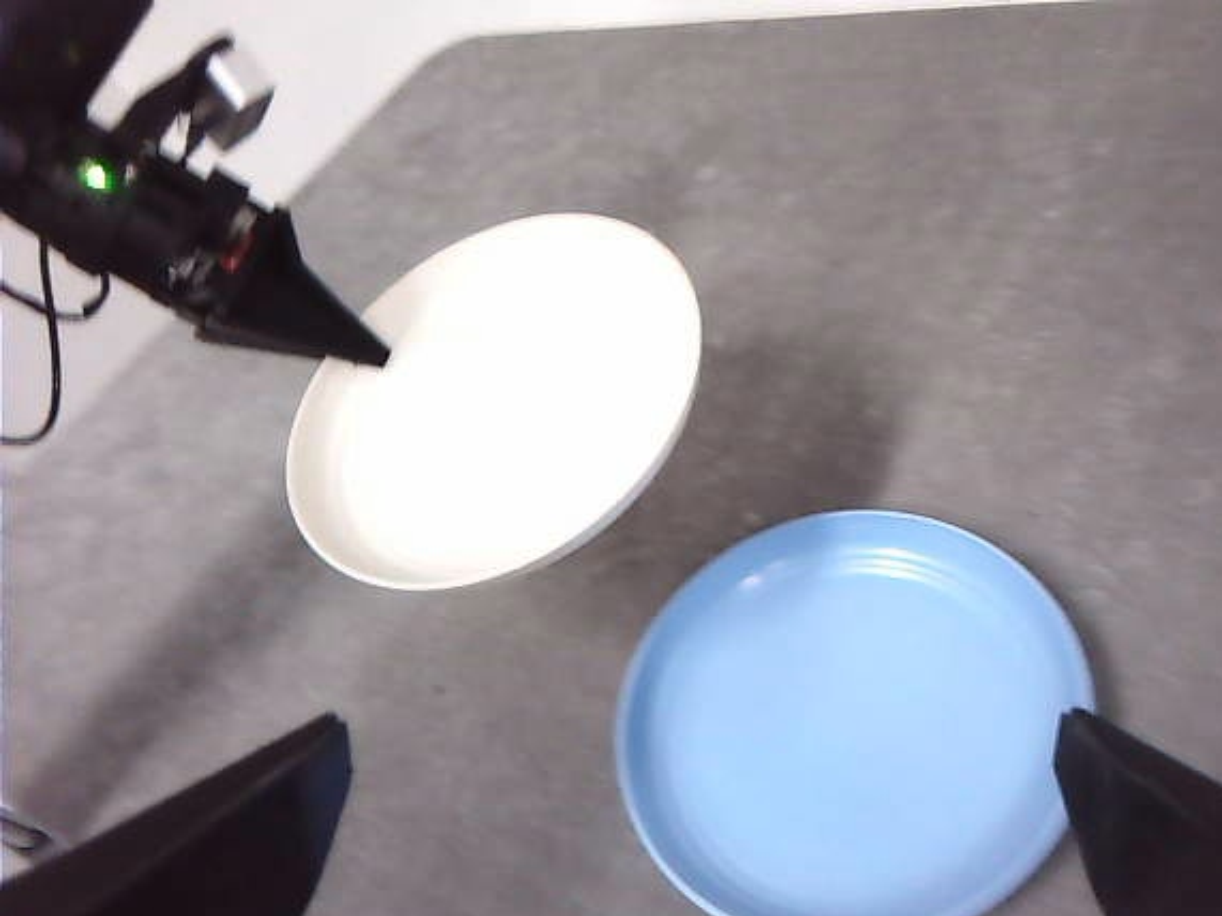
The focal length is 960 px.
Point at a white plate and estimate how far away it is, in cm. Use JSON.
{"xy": [454, 465], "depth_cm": 43.5}
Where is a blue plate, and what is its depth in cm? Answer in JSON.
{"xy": [844, 700], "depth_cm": 43.2}
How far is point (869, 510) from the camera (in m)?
0.493
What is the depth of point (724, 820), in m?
0.416
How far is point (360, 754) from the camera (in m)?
0.497
